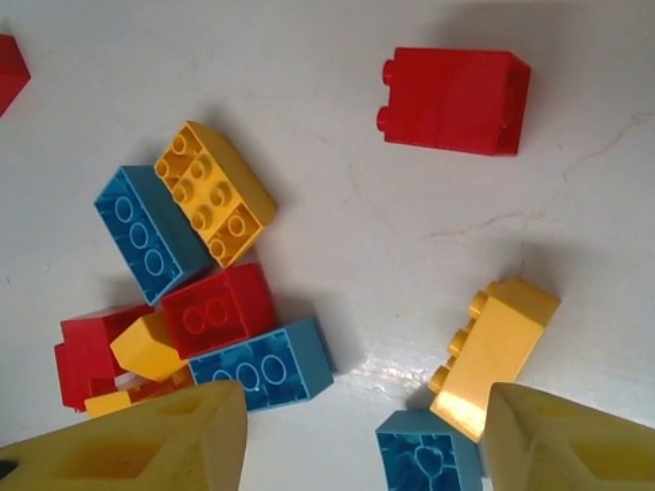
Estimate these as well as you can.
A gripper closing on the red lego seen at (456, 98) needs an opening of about 3.0 cm.
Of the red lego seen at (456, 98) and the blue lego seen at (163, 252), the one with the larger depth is the blue lego.
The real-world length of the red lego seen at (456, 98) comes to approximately 4.6 cm.
